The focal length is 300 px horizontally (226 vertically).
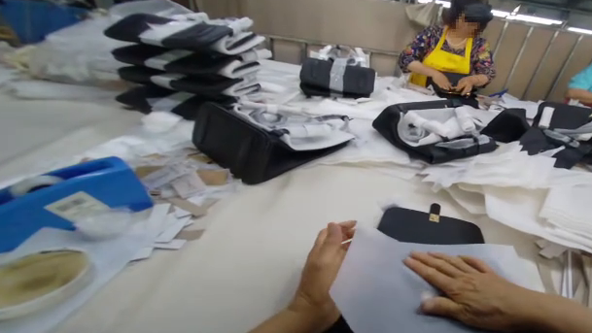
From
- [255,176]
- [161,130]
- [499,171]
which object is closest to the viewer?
[499,171]

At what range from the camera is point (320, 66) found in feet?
3.710

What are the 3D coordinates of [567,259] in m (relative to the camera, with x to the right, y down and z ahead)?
(0.440, 0.219, 0.396)

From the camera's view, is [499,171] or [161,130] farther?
[161,130]

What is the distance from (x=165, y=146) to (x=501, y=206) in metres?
0.719

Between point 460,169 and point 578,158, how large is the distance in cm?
50.1

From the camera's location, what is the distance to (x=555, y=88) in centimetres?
239.5

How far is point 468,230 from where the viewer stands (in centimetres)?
49.0

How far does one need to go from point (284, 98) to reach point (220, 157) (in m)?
0.536

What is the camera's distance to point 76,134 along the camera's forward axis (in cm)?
88.2

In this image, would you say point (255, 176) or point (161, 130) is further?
point (161, 130)

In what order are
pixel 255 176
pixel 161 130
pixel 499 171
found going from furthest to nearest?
pixel 161 130
pixel 255 176
pixel 499 171

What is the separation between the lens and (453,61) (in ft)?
4.589

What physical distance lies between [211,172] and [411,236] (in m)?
0.412

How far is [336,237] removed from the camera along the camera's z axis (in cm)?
36.1

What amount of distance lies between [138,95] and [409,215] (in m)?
0.844

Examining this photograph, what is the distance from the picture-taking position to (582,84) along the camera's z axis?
1.280 meters

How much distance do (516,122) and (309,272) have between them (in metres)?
0.820

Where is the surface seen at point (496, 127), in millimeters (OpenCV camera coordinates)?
(579, -154, 768)

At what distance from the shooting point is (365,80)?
110.7 cm

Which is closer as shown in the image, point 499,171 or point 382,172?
point 499,171

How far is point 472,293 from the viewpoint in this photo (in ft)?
0.937

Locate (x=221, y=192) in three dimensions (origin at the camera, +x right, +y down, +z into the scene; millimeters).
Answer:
(-117, 60, 645)
